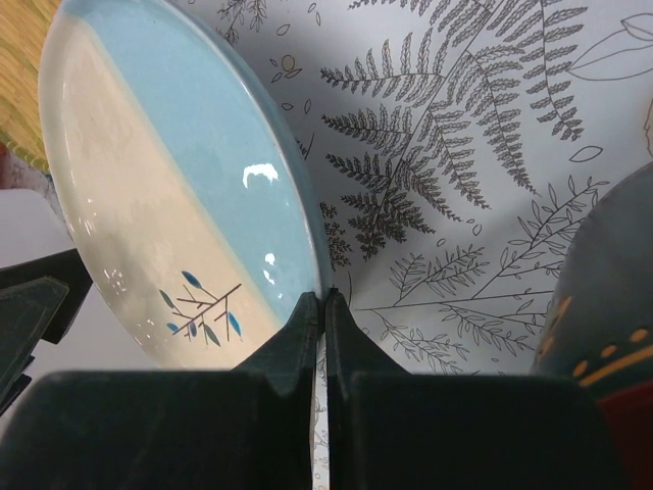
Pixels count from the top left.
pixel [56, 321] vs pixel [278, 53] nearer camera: pixel [278, 53]
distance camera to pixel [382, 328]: 21.0 cm
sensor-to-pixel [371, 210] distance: 18.8 cm
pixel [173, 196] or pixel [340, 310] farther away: pixel [173, 196]
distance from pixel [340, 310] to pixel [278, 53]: 13.2 cm
